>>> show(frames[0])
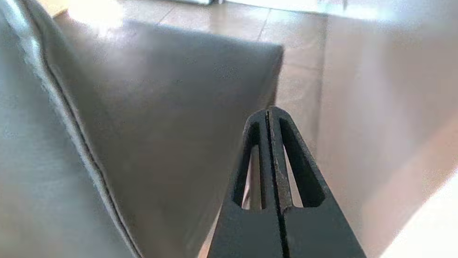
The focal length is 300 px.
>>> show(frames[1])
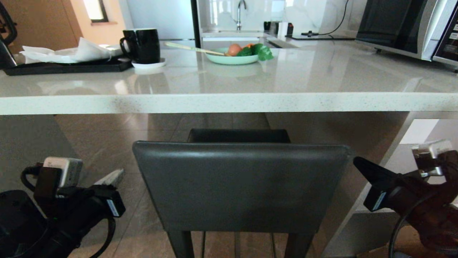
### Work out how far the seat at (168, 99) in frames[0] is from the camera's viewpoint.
379 mm

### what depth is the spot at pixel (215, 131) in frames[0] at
343 mm

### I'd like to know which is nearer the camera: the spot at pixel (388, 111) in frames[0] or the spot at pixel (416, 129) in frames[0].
the spot at pixel (416, 129) in frames[0]

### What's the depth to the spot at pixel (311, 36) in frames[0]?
1773 mm

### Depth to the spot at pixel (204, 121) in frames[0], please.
354 mm

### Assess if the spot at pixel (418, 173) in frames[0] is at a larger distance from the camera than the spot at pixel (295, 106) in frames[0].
nope

